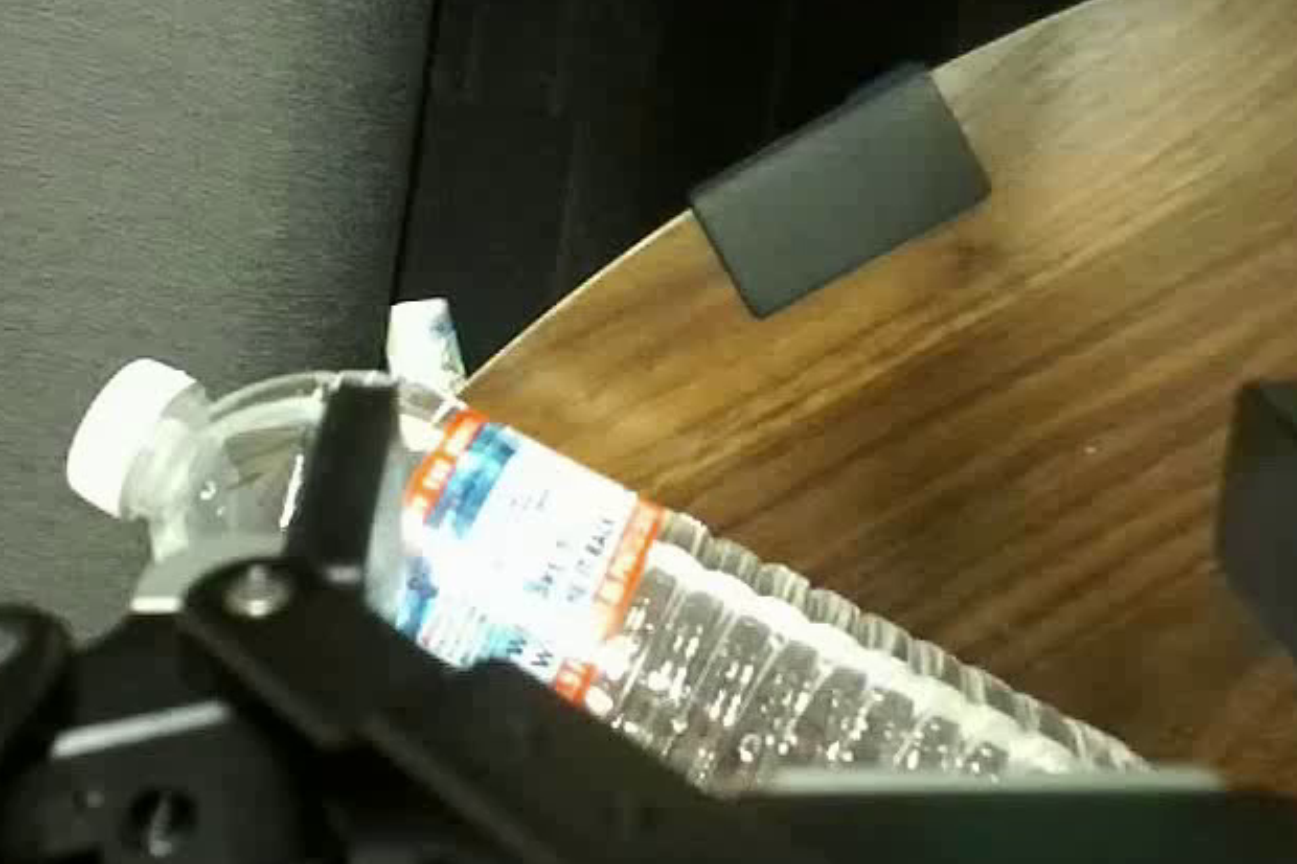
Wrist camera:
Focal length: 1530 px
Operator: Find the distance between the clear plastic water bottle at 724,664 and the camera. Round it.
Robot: It's 25cm away.
